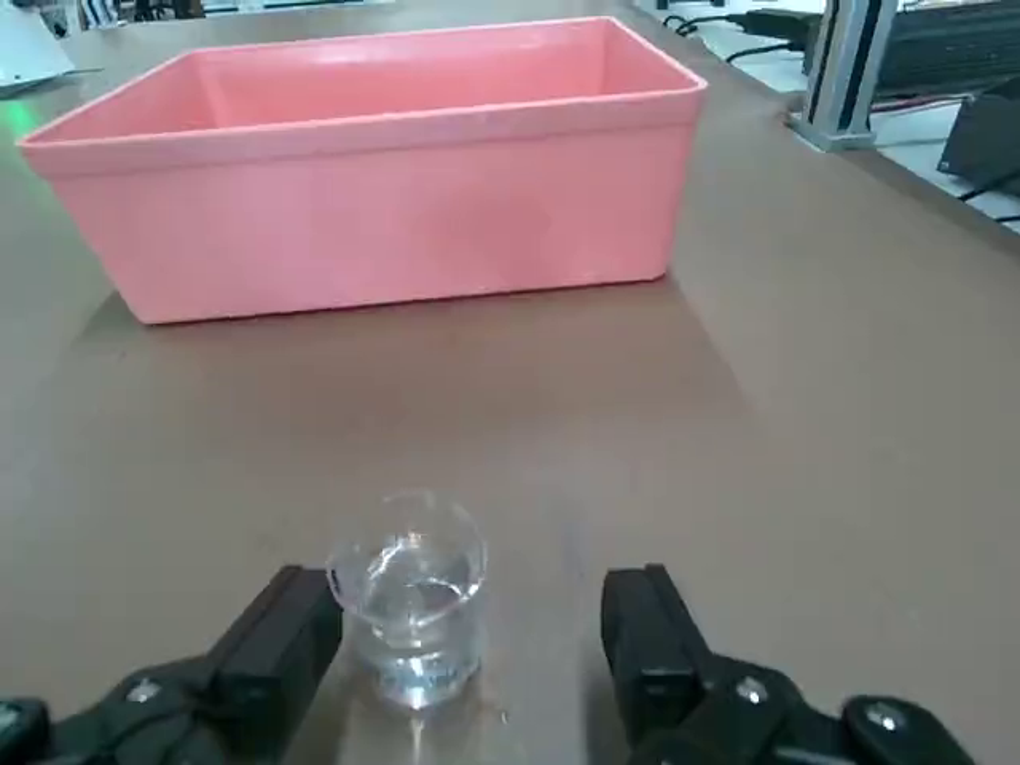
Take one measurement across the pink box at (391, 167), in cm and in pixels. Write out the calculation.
Physical size ≈ 30.1 cm
Edge pixels: (59, 196), (691, 142)
Apparent size = √((691 − 59)² + (196 − 142)²) = 634 px
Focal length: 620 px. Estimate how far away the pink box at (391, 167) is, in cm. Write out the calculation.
Distance from the camera = focal length × physical size / apparent size = 620 × 30.1 / 634 = 29.4 cm
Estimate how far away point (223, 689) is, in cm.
9.9
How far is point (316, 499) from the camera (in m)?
0.24
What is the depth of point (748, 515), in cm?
21.8
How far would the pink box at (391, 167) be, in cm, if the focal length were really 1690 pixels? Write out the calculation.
Distance from the camera = focal length × physical size / apparent size = 1690 × 30.1 / 634 = 80.2 cm
